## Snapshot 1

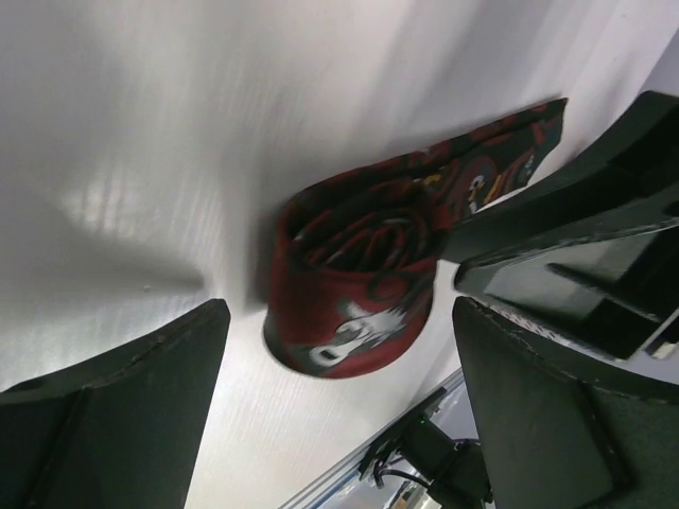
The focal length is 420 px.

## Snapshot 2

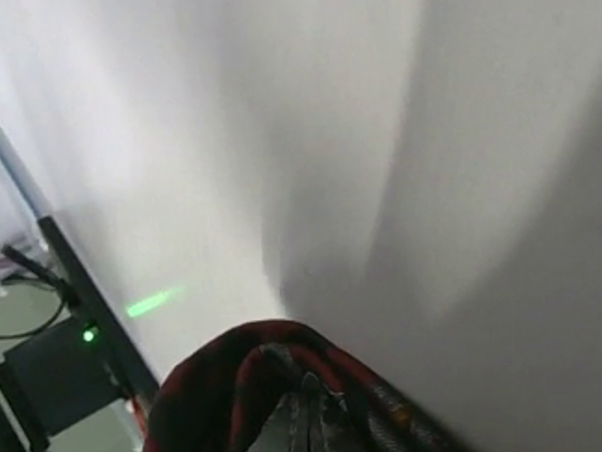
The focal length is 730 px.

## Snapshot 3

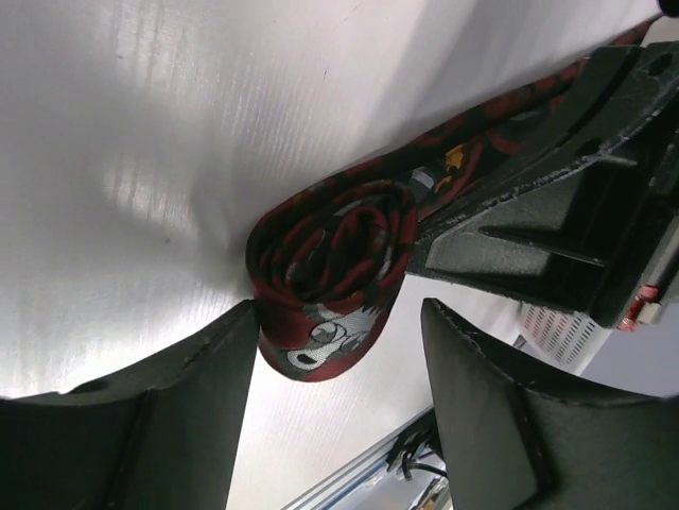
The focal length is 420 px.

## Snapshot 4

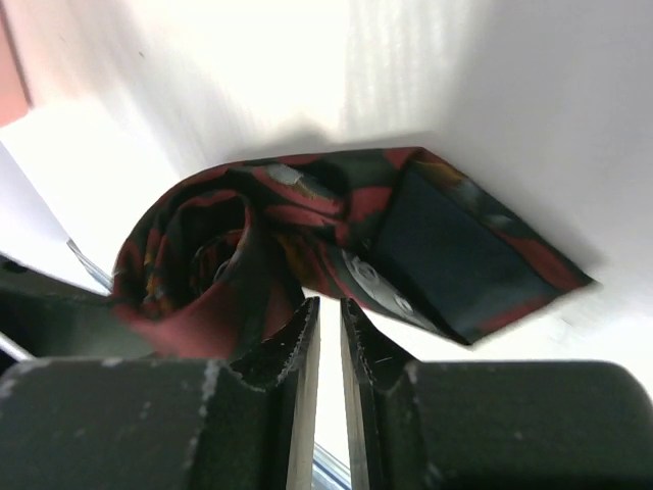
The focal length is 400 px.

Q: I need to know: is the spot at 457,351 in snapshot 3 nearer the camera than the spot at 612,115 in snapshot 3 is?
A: Yep.
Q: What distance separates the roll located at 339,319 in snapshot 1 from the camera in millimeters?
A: 143 millimetres.
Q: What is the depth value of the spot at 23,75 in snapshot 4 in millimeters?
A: 311 millimetres.
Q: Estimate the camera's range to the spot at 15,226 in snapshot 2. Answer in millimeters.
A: 774 millimetres.
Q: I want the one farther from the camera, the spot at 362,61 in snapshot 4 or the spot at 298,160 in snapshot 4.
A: The spot at 298,160 in snapshot 4.
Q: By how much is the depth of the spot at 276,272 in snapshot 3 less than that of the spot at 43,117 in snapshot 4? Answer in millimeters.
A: 202 millimetres.
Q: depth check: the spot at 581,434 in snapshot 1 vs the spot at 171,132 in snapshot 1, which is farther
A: The spot at 171,132 in snapshot 1.
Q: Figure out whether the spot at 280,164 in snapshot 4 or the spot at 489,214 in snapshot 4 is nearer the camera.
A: The spot at 489,214 in snapshot 4.
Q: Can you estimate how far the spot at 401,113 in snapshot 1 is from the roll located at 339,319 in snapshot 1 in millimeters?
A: 92 millimetres.
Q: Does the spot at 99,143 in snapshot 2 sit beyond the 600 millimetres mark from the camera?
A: Nope.
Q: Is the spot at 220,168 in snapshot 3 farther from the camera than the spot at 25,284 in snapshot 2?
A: Nope.
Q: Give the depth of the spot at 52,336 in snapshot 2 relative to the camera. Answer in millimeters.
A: 449 millimetres.
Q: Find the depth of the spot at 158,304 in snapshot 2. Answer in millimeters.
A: 308 millimetres.
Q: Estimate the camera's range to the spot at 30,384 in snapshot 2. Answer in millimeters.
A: 434 millimetres.
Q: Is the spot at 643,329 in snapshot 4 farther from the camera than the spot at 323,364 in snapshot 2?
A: Nope.
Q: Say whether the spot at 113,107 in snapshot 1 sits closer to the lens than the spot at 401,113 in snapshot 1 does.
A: Yep.
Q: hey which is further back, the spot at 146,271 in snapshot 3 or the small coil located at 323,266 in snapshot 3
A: The small coil located at 323,266 in snapshot 3.
